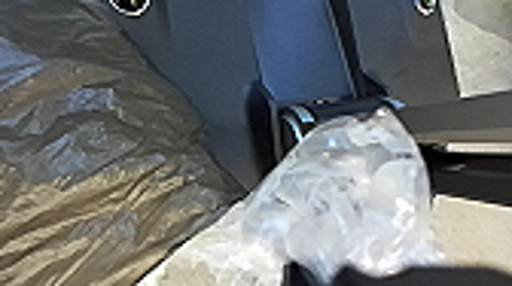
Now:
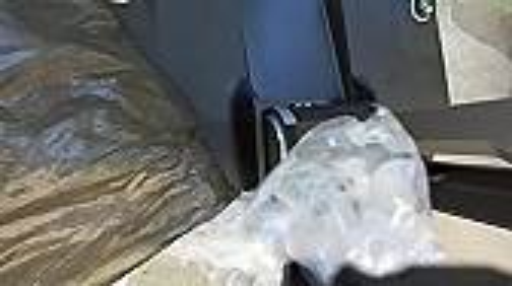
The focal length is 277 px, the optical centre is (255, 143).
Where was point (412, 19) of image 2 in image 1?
[418, 13]
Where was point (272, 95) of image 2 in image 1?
[285, 95]
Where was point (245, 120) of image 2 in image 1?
[261, 121]
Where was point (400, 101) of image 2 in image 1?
[411, 94]
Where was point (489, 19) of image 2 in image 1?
[491, 7]
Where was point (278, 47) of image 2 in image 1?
[288, 48]
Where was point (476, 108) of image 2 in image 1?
[493, 96]
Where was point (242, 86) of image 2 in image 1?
[256, 89]
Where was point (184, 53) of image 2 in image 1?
[199, 60]
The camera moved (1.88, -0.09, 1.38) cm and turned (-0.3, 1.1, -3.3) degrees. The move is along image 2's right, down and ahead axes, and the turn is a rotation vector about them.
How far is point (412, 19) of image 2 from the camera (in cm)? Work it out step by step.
Same point in image 1: (418, 13)
Lens distortion: small
Corrected for the turn = (418, 13) rotated by (0.3, -1.1, 3.3) degrees = (418, 22)
Disparity in x = 418 - 412 = 6 px, too small to triangulate
Depth ≈ 53.9 cm
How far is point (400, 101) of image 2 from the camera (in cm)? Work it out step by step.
Same point in image 1: (411, 94)
Lens distortion: small
Corrected for the turn = (411, 94) rotated by (0.3, -1.1, 3.3) degrees = (407, 102)
Disparity in x = 407 - 400 = 7 px, too small to triangulate
Depth ≈ 52.7 cm
